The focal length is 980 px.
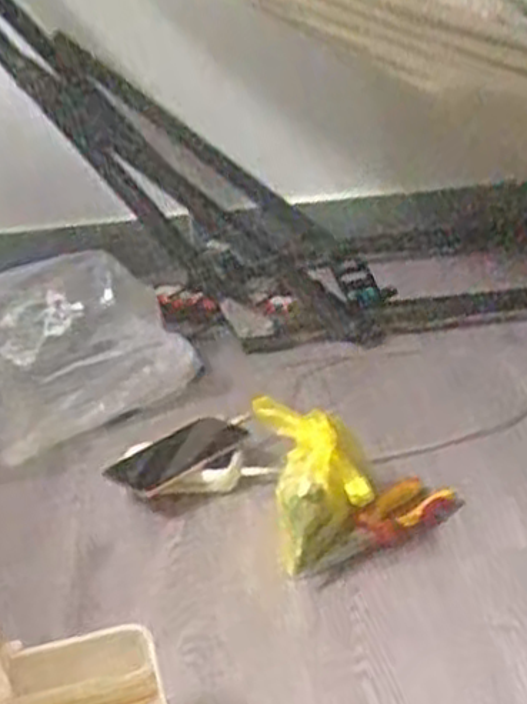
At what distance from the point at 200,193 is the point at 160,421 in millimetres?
427

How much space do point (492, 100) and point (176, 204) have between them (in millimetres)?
497

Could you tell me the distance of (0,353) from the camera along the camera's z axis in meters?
1.311

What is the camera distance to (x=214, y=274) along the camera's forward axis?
1.683 m

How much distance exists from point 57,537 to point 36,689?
15.06 inches

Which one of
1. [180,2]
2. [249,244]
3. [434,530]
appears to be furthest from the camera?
[249,244]

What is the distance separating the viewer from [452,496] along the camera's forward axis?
954 millimetres

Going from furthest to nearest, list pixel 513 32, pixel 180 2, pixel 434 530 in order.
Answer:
pixel 513 32 > pixel 180 2 > pixel 434 530

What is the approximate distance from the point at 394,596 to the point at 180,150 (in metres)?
0.791

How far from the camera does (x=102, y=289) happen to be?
4.313 ft

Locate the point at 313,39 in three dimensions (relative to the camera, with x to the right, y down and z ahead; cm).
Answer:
(6.2, -37.6, 125.0)

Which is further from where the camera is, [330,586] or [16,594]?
[16,594]

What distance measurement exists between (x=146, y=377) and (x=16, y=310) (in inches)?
7.90

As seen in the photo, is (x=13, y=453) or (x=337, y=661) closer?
(x=337, y=661)

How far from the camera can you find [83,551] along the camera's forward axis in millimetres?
1025

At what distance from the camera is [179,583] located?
0.895m

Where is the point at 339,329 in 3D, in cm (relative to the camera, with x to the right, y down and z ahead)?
(11.6, -3.4, 151.3)

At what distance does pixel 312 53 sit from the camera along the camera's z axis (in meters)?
1.284

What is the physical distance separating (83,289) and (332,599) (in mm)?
631

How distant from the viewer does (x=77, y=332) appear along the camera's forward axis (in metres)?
1.313

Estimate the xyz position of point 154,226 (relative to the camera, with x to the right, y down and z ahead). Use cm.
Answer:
(-17.5, -20.0, 164.4)

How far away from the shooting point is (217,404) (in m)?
1.288

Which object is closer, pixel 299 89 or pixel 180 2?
pixel 180 2
